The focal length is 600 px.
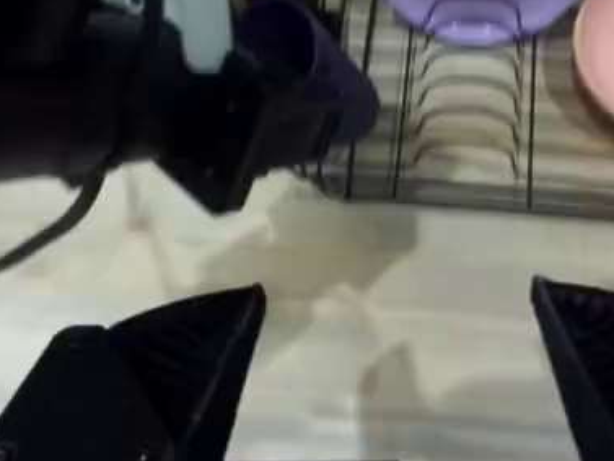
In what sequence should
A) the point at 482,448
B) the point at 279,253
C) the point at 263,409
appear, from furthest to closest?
1. the point at 279,253
2. the point at 263,409
3. the point at 482,448

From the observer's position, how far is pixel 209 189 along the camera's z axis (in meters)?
0.254

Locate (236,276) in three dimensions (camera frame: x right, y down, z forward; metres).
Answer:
(-0.056, 0.037, 0.498)

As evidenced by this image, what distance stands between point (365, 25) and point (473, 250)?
23.0cm

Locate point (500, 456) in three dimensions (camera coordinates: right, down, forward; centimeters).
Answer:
(14.4, 16.9, 42.5)

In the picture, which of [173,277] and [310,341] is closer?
[310,341]

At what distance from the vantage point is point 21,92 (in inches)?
7.23

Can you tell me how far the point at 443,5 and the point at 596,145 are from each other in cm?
17.7

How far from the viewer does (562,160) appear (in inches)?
18.79

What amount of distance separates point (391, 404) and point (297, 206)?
0.588ft

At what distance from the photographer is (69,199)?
1.781ft

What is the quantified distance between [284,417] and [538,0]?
39.7 cm

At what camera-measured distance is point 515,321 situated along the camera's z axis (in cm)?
44.9

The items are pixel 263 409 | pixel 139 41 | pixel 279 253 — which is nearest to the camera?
pixel 139 41

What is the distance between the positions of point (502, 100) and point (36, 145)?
40.5 cm

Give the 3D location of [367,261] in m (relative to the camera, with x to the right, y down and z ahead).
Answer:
(0.049, 0.025, 0.483)

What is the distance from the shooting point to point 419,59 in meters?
0.525

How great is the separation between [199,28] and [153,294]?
1.073 feet

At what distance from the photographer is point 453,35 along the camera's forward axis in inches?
20.32

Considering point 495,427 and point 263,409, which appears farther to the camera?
point 263,409

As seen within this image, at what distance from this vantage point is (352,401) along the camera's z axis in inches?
17.90

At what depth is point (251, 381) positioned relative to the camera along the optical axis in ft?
1.550
